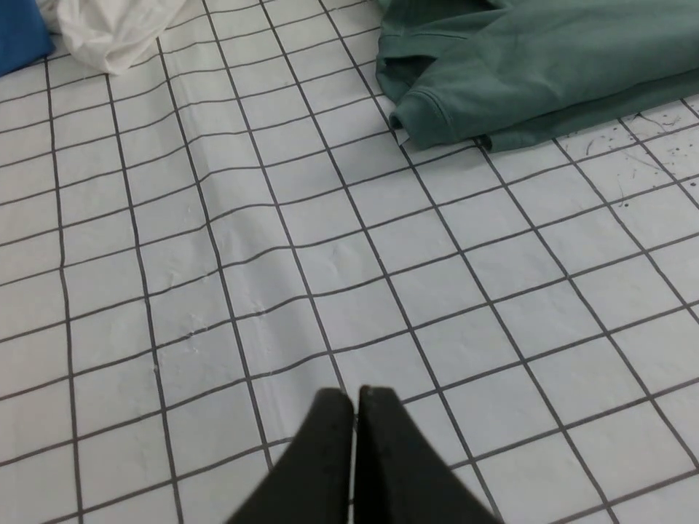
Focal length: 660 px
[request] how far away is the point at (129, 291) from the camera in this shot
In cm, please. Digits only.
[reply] 39.8
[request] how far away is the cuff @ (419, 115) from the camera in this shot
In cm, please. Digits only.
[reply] 42.2
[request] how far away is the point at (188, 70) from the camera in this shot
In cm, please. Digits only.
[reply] 52.2
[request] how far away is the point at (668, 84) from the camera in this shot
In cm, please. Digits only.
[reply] 46.2
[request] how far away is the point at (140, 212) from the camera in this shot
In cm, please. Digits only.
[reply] 43.8
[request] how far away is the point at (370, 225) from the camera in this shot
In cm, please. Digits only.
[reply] 41.3
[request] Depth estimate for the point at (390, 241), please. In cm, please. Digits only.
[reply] 40.4
